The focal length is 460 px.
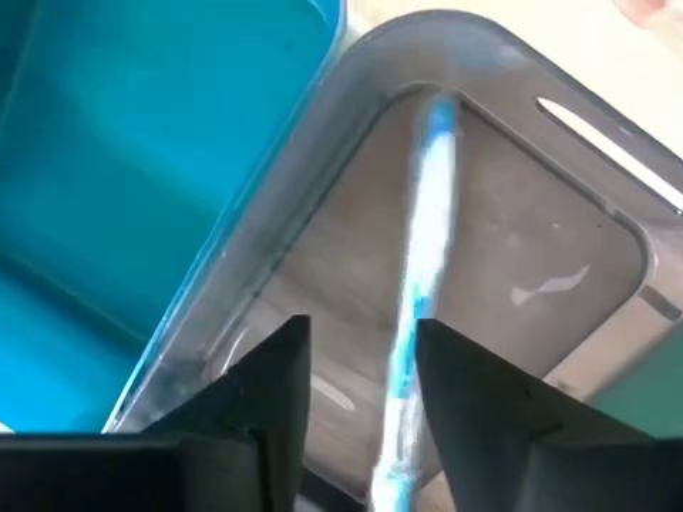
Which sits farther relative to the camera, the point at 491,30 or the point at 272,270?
the point at 272,270

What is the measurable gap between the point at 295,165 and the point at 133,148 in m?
0.070

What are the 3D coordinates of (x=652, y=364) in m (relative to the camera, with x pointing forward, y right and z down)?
(0.187, 0.126, 0.044)

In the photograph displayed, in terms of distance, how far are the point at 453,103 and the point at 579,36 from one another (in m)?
0.045

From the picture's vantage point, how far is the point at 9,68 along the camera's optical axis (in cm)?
18.1

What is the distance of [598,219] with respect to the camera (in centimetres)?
17.1

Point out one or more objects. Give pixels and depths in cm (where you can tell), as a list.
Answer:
- blue toothbrush (423, 249): 18.2 cm
- teal bin (118, 142): 18.9 cm
- clear grey bin (544, 214)

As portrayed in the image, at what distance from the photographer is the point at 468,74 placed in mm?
162

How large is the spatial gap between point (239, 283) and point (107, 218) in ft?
0.214

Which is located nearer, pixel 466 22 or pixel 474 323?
pixel 466 22

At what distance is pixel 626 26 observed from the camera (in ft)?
0.493

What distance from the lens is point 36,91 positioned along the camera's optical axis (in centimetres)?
18.6

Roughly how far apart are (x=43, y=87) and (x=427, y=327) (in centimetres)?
18.3

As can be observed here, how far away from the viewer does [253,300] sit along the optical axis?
207mm

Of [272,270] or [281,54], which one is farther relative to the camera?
[272,270]

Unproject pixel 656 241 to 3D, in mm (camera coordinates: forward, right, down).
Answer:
(171, 116, -5)

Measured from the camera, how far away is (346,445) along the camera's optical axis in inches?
8.87

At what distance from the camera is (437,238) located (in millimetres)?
180
